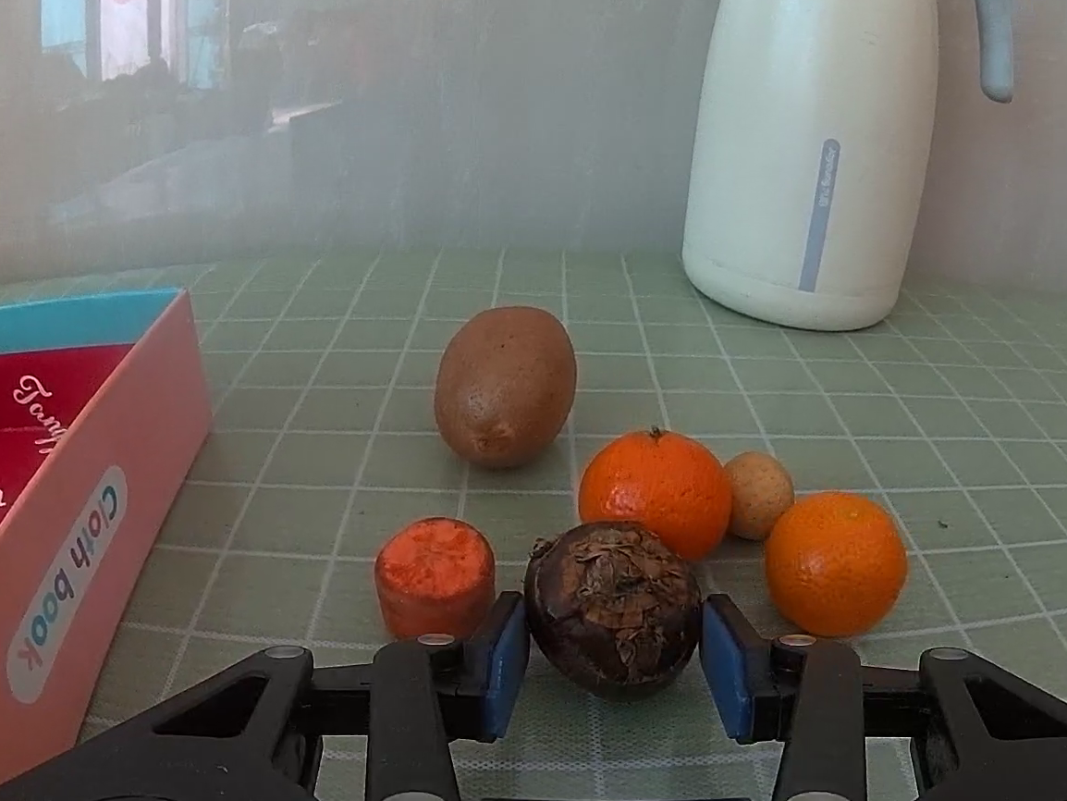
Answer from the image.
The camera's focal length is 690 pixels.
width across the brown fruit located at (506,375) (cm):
4.4
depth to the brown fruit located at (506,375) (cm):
20.6
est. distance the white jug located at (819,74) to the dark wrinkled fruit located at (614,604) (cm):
26.5
